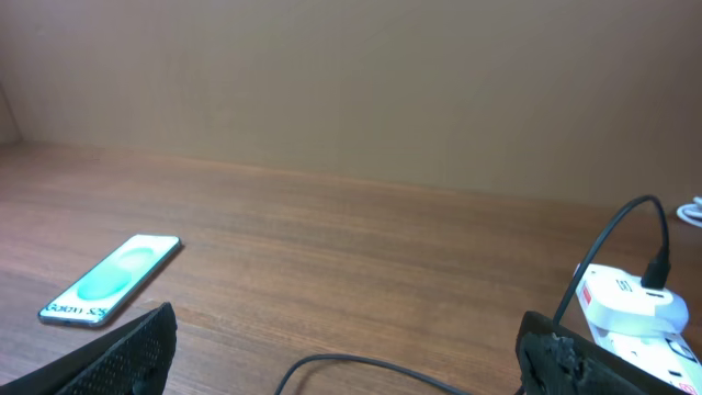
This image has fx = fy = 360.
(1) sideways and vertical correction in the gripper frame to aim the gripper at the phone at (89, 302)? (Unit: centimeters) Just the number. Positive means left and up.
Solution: [25.5, -16.7]
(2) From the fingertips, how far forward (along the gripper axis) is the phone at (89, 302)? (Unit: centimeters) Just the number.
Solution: 19.8
